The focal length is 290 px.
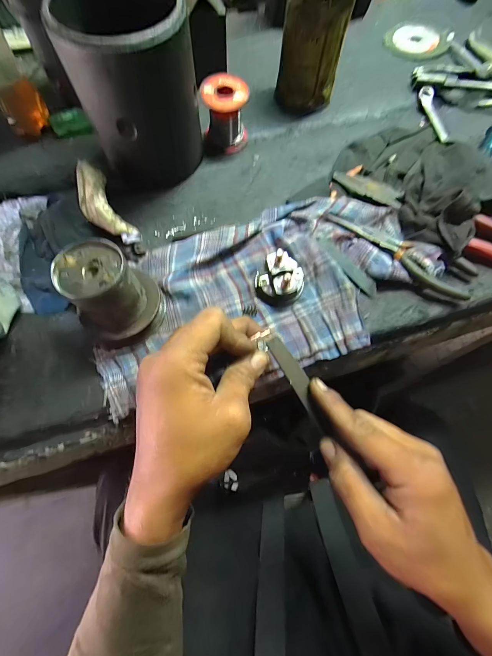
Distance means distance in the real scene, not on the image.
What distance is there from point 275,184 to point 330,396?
0.255 metres

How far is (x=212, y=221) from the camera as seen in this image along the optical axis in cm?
32.4

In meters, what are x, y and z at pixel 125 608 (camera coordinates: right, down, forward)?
(-0.073, 0.171, 0.176)

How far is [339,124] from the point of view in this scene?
38.3 cm

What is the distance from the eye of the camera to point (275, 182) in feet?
1.117

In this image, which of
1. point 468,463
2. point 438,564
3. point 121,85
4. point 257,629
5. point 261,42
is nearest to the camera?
point 438,564

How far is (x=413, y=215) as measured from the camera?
29.8 cm

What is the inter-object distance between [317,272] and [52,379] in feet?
0.873

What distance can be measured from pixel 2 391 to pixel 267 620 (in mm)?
368

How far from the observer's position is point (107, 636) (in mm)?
175

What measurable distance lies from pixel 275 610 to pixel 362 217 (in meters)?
0.453

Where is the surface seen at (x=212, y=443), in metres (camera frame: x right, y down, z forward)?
(-0.021, 0.072, 0.180)

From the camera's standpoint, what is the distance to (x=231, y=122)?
340 millimetres

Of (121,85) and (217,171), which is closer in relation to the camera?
(121,85)

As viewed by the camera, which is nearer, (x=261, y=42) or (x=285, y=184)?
(x=285, y=184)

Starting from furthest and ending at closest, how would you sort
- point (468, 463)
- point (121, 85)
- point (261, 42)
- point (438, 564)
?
1. point (468, 463)
2. point (261, 42)
3. point (121, 85)
4. point (438, 564)

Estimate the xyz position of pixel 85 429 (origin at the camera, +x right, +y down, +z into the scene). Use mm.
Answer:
(-140, 89, 251)

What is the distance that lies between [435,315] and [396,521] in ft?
0.615

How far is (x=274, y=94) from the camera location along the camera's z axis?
1.281 ft

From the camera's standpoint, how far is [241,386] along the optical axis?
0.203 meters

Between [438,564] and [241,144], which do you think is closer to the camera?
[438,564]

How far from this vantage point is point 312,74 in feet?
1.113

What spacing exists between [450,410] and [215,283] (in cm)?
140.5
